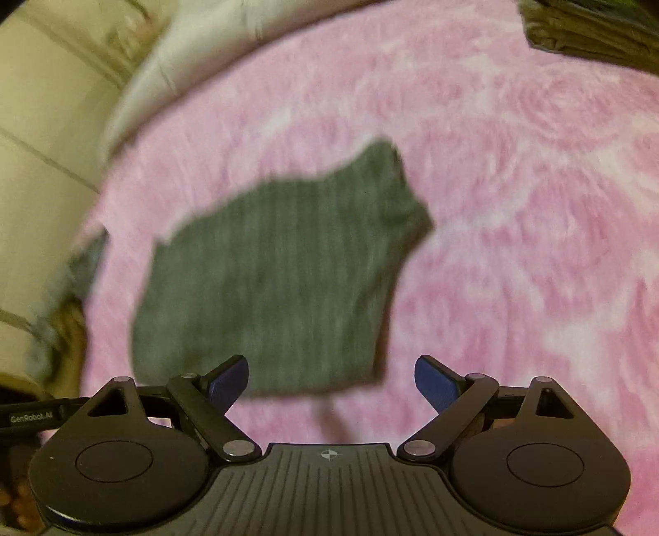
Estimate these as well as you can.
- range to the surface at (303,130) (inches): 12.4
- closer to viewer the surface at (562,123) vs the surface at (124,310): surface at (562,123)
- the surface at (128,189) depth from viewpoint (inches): 21.9
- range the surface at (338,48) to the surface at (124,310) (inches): 19.8
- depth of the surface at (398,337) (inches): 7.5
